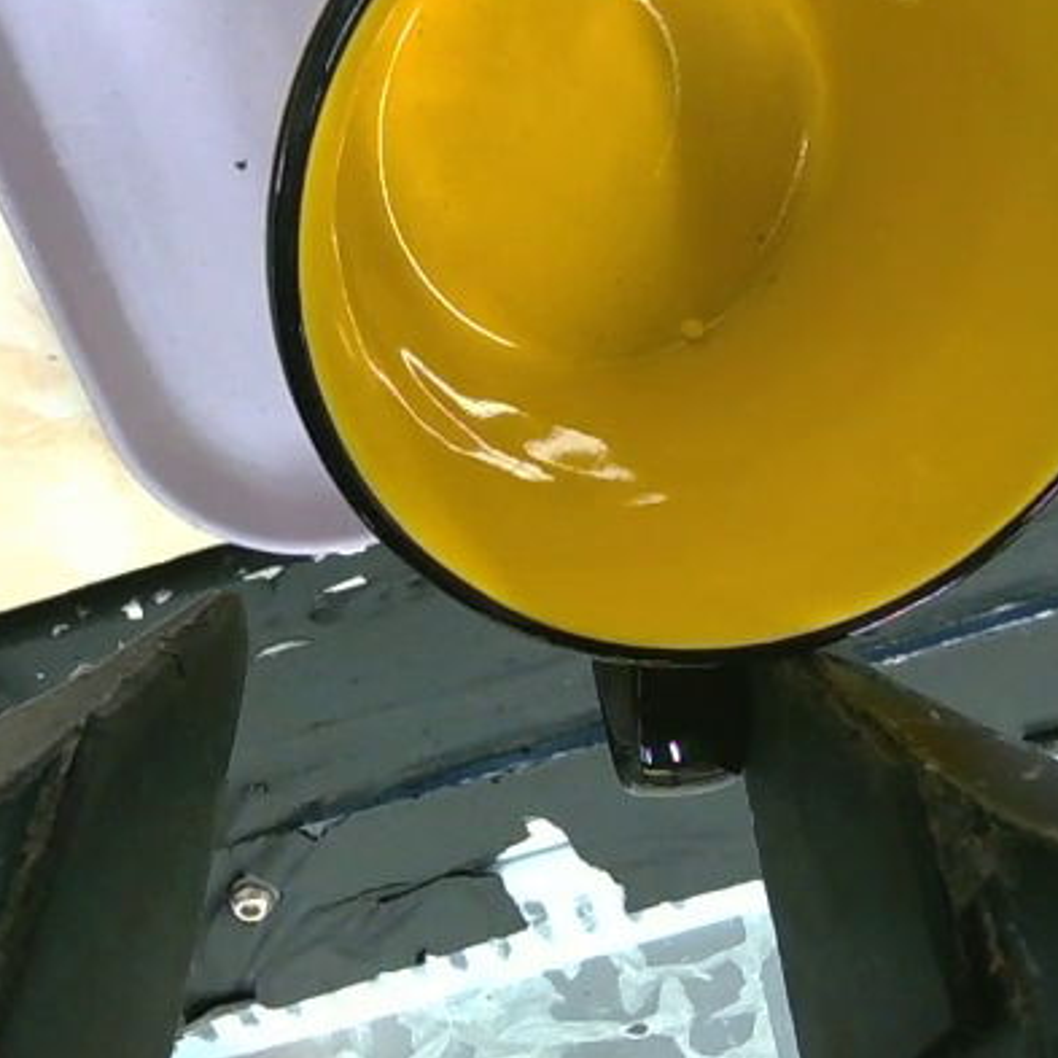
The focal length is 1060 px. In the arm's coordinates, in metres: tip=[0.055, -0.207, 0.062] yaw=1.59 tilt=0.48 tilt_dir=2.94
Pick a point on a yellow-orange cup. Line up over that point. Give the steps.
Yellow-orange cup: pixel (736, 216)
Spot straight below the gripper: (457, 476)
Offset right in the image ≈ 0.044 m
Offset up in the image ≈ 0.049 m
Image right, in the arm's axes = (cos(yaw), sin(yaw)) = (cos(1.59), sin(1.59)) = (-0.019, 1.000)
Image up, in the arm's axes = (-sin(yaw), cos(yaw)) = (-1.000, -0.019)
Move = offset right × image right + offset up × image up = 0.044 × (-0.019, 1.000) + 0.049 × (-1.000, -0.019) = (-0.050, 0.043) m
New position = tip + move = (0.055, -0.207) + (-0.050, 0.043) = (0.005, -0.164) m
Distance to move = √((-0.050)² + 0.043²) = 0.066 m
Already lined up (within 0.02 m)? 0.066 ≥ 0.02, so no
